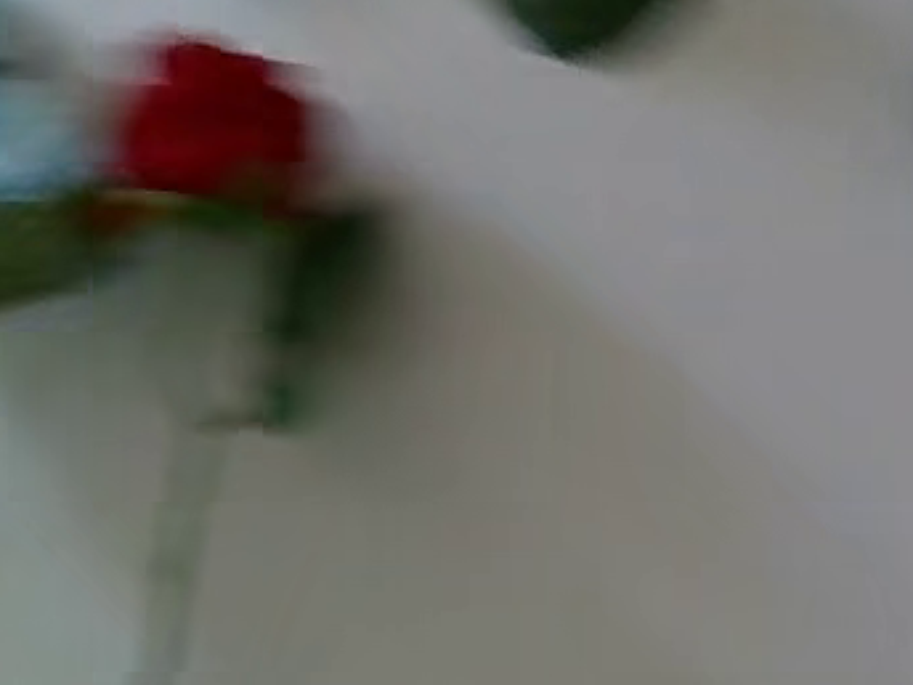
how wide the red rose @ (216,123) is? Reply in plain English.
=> roughly 0.070 m
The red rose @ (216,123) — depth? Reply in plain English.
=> 0.396 m or so.
